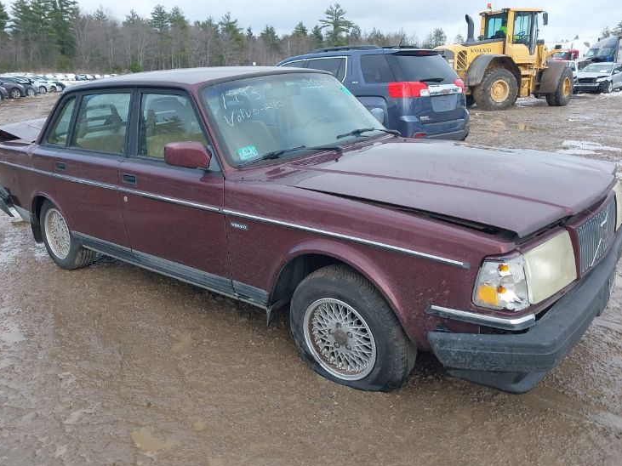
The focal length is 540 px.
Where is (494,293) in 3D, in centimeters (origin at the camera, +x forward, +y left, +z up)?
(240, -81, -27)

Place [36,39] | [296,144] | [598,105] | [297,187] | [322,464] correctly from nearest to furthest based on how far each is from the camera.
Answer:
1. [322,464]
2. [297,187]
3. [296,144]
4. [598,105]
5. [36,39]

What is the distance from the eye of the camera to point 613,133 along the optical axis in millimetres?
12757

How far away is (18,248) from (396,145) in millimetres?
4366

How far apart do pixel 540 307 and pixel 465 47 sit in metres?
17.6

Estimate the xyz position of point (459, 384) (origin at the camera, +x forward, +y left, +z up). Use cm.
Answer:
(314, -86, -87)

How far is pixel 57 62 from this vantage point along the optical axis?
75086 millimetres

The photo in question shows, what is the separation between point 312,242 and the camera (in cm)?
293

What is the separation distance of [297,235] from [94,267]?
9.82 feet

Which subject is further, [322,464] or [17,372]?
[17,372]

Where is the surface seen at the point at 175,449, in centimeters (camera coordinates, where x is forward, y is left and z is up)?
(267, 67, -107)

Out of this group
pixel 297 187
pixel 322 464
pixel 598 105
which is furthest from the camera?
pixel 598 105

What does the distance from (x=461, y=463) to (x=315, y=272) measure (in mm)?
1201

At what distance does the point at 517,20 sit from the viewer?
60.5 feet

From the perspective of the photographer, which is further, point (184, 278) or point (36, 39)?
point (36, 39)

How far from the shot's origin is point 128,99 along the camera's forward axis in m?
4.03

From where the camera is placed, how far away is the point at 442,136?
24.7 feet

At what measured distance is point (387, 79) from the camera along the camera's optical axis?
809cm

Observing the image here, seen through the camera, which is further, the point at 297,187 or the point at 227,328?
the point at 227,328

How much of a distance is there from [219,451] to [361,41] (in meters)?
80.6

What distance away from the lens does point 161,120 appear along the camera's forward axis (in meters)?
3.81

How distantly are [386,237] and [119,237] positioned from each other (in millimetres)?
2463

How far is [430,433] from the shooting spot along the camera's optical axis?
274 centimetres
